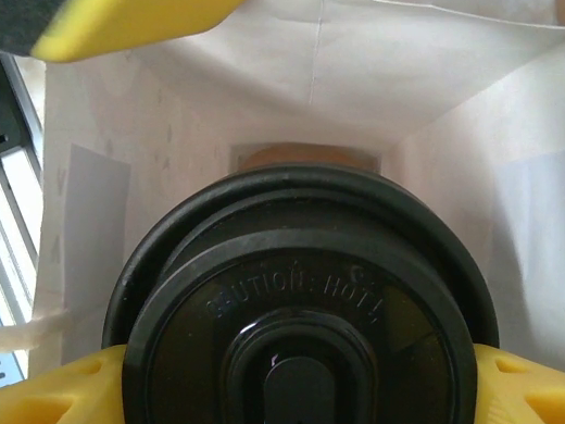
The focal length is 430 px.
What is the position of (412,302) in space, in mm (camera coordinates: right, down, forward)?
(24, 16, 76)

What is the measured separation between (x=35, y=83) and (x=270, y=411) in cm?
37.5

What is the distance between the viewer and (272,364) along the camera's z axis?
78mm

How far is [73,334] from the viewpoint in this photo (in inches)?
4.23

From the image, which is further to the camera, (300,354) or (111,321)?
(111,321)

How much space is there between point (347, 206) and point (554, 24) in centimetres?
36.9

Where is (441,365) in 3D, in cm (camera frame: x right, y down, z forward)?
(2.9, 2.8, 7.7)

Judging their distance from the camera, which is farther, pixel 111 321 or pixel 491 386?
pixel 111 321

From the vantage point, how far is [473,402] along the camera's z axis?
0.261ft

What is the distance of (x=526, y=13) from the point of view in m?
0.35

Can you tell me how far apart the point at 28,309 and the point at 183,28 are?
35.3 cm

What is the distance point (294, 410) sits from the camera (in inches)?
3.03

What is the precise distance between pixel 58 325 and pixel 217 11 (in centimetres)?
7.9

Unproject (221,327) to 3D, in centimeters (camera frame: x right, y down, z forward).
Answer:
(-1.1, 2.1, 7.9)

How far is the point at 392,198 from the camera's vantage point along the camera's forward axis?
87mm

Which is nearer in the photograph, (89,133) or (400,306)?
(400,306)

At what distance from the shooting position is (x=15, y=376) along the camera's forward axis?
1.170ft

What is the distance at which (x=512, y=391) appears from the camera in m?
0.07

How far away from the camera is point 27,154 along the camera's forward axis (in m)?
0.36

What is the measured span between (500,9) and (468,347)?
36.4 centimetres
